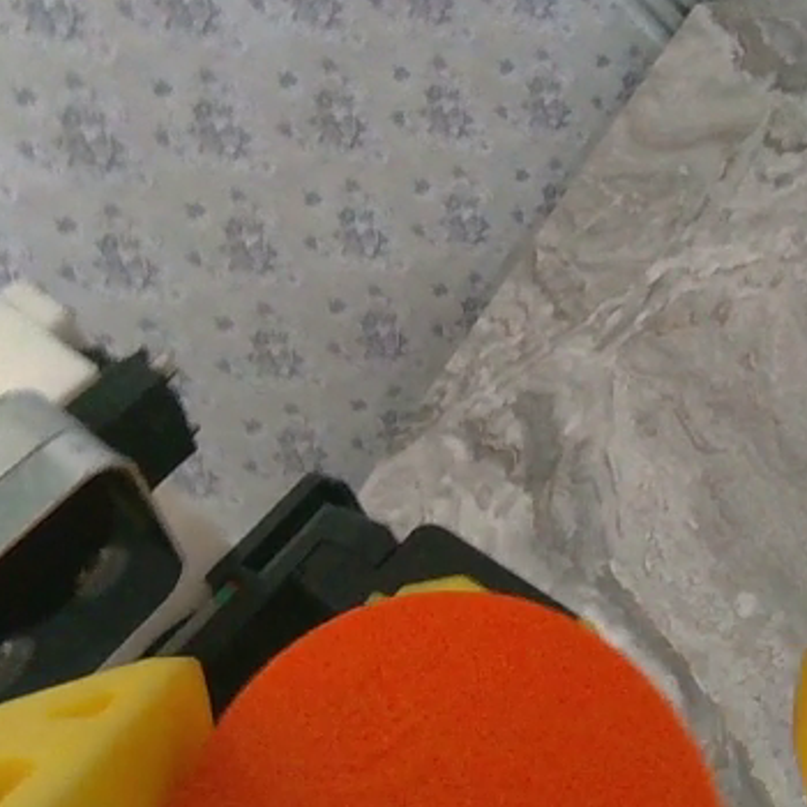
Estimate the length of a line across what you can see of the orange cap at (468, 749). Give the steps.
Physical size ≈ 4.5 cm
Endpoints: (206, 749), (697, 749)
Apparent size = 697 - 206 = 491 px
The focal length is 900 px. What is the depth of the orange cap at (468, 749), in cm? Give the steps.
Depth = focal length · physical size / apparent size = 900 · 4.5 / 491 = 8.2 cm
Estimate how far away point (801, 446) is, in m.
0.397
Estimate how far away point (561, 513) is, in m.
0.497
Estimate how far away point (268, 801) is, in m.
0.078
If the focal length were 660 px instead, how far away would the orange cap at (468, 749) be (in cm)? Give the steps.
Depth = focal length · physical size / apparent size = 660 · 4.5 / 491 = 6.0 cm
